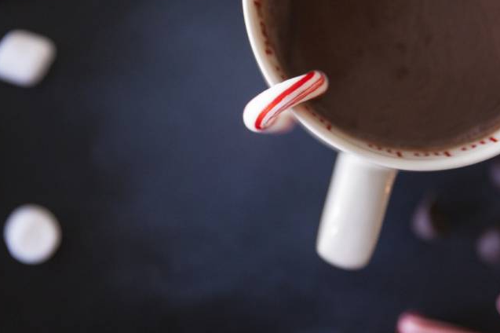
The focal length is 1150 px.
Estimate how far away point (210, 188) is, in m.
0.36
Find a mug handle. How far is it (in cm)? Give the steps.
Location: (354, 212)
Edges: (340, 267), (365, 160)
Size in the image = sqrt((365 - 340)^2 + (267 - 160)^2) = 110 px
True size: about 3.0 cm
Distance from the camera = focal length * true size / size in the image = 1150 * 3.0 / 110 = 31.4 cm
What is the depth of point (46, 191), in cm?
35.6
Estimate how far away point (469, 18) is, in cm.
30.1
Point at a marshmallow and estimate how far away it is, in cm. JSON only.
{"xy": [22, 58], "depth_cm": 35.3}
